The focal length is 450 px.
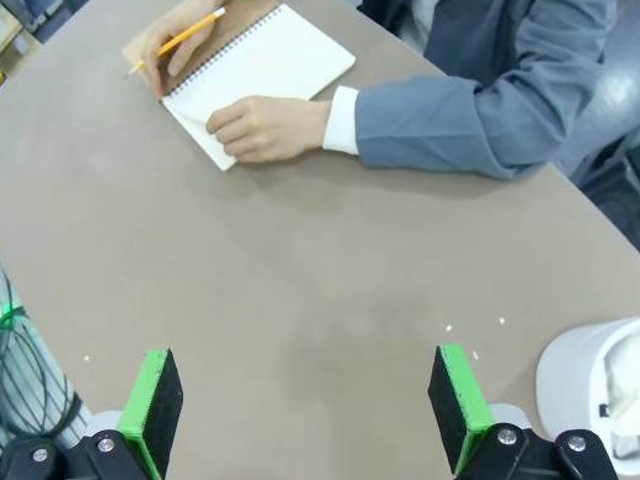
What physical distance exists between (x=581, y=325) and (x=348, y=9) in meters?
0.49

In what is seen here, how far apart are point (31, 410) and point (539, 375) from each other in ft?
2.52

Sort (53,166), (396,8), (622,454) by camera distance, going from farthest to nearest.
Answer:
(396,8) > (53,166) > (622,454)

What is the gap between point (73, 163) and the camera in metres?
0.55

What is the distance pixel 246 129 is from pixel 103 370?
0.33 m

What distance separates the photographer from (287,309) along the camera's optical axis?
469 mm

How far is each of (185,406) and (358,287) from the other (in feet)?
0.76

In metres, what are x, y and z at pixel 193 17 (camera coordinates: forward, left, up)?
(0.511, 0.163, 0.282)

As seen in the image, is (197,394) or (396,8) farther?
(396,8)

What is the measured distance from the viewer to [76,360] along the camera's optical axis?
0.49m

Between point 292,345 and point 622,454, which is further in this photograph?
point 292,345

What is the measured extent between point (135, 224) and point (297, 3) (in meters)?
0.36

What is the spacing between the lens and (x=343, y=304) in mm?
463

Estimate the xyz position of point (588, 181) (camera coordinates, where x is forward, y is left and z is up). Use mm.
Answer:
(1060, -722, 164)

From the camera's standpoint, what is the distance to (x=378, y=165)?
46.9 cm

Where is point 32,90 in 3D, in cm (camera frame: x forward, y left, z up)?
(59.5, 46.5, 24.1)

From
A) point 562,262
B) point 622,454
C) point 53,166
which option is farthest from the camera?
point 53,166

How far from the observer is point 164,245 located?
1.651ft

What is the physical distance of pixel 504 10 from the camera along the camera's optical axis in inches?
18.01

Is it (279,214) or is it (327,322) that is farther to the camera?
(279,214)

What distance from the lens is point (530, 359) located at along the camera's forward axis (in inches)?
16.75

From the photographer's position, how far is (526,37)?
0.41 metres

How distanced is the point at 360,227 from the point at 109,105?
38.7 cm
